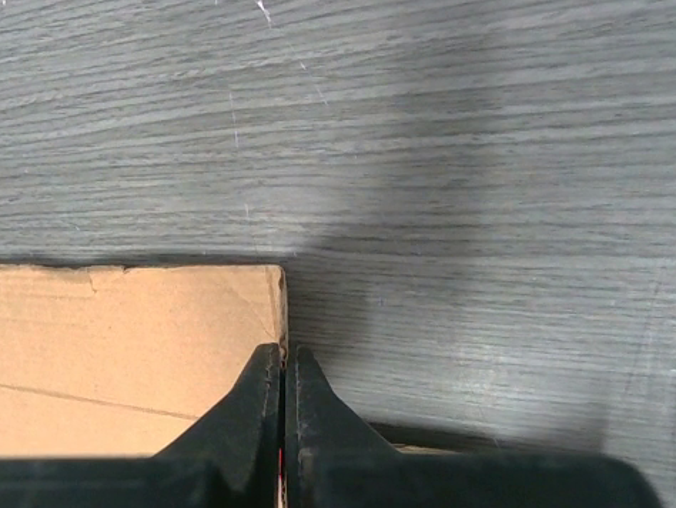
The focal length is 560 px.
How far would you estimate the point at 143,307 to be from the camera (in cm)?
19.8

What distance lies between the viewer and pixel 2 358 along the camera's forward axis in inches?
9.33

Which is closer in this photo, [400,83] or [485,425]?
[400,83]

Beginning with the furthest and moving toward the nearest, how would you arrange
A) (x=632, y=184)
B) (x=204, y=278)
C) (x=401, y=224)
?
(x=204, y=278), (x=401, y=224), (x=632, y=184)

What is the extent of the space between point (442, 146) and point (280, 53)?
52mm

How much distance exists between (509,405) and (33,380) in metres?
0.20

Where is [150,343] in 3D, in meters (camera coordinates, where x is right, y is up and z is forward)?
(-0.070, -0.033, 0.202)

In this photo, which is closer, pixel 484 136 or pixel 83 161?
pixel 484 136

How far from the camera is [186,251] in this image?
190 mm

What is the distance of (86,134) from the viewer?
18.8 cm

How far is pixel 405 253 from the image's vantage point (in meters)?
0.16

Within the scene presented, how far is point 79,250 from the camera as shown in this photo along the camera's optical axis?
0.676 feet

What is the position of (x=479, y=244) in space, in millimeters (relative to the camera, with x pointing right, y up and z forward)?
(38, 2, 157)

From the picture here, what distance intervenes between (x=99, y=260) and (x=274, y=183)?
0.268ft

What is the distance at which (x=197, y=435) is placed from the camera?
83mm

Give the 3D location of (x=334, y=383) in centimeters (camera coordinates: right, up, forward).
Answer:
(-0.1, -4.3, 18.7)

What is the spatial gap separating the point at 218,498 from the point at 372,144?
0.416 feet

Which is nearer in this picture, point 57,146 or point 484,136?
point 484,136

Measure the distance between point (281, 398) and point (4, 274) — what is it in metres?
0.17

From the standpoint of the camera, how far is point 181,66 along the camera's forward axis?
16.8 cm

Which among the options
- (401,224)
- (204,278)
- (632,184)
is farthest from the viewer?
(204,278)

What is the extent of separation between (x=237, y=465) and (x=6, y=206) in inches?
7.47

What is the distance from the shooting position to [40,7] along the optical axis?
17.8cm
